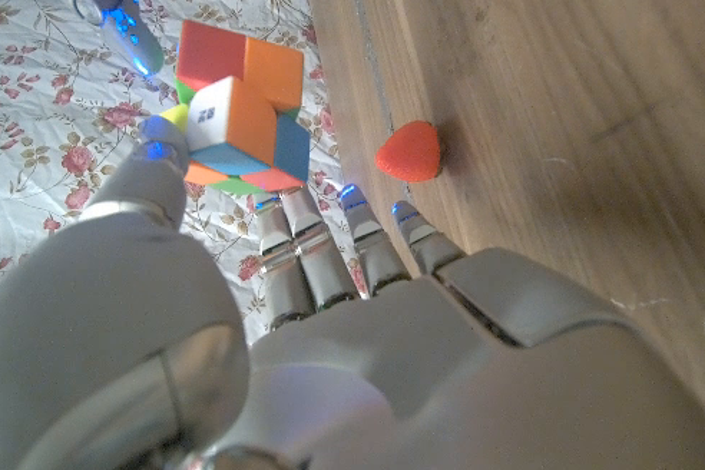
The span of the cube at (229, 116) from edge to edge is 1.2 inches.
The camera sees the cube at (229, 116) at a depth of 4.4 inches.
